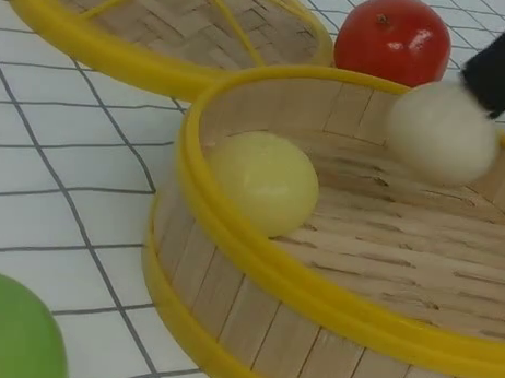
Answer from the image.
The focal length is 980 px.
Q: Between the red apple and the steamer basket, what's closest to the camera?
A: the steamer basket
Q: Find the true width of the off-white bun.
A: 5.7 centimetres
